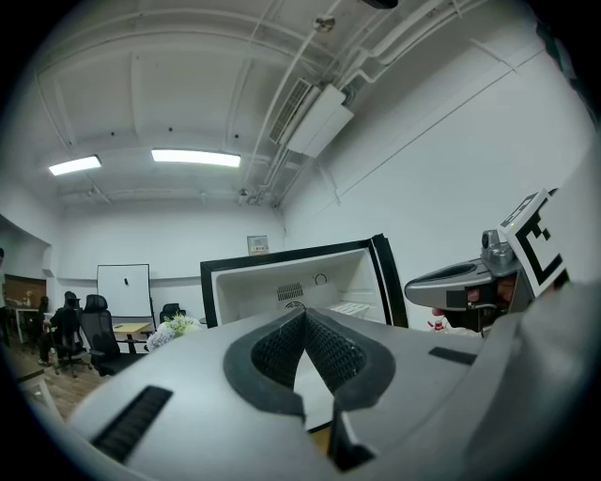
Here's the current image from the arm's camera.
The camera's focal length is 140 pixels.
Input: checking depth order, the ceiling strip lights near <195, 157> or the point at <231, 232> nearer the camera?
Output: ceiling strip lights near <195, 157>
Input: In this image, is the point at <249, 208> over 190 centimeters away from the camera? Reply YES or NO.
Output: YES
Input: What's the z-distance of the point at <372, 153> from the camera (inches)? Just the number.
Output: 59.3
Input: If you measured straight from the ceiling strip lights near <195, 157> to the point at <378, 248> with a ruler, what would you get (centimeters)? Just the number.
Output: 221.1
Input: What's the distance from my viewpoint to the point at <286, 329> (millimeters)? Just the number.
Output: 83
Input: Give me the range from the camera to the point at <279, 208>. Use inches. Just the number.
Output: 140.6
